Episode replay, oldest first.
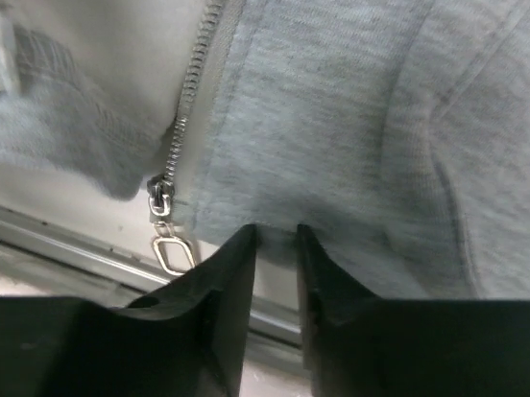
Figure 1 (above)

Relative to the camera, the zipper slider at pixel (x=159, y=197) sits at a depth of 13.6 centimetres.
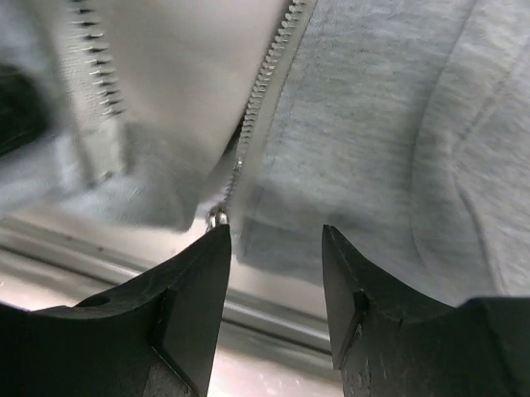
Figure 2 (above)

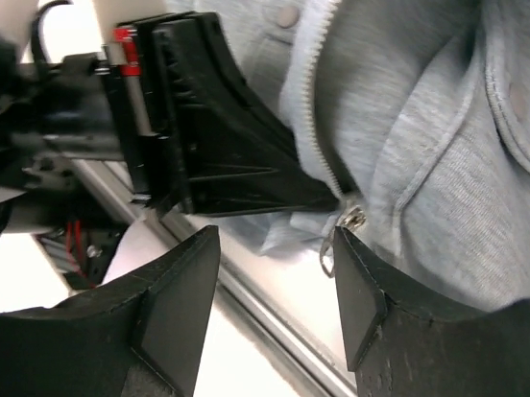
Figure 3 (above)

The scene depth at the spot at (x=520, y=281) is 14.2 centimetres.
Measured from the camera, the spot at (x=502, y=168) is 14.7 centimetres away.
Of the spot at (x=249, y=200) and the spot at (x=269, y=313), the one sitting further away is the spot at (x=269, y=313).
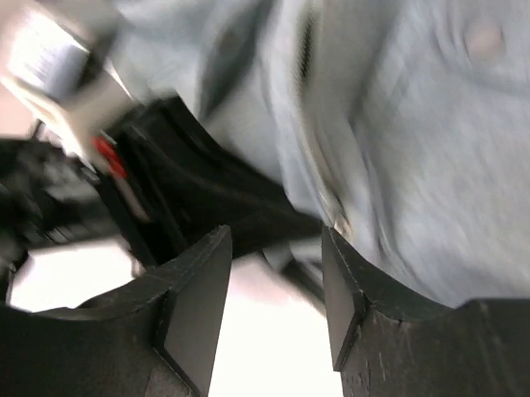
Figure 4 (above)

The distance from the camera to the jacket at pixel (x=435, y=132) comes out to 19.8 centimetres.
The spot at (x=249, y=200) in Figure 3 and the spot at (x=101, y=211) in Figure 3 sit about 21.7 centimetres from each other.
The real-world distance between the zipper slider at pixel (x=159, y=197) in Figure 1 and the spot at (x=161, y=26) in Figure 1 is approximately 5.6 centimetres.
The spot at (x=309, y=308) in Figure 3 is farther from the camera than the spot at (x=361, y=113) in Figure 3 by 6.9 centimetres.
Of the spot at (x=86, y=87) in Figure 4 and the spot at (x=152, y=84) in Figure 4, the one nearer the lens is the spot at (x=86, y=87) in Figure 4.
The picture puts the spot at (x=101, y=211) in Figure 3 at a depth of 36.9 centimetres.
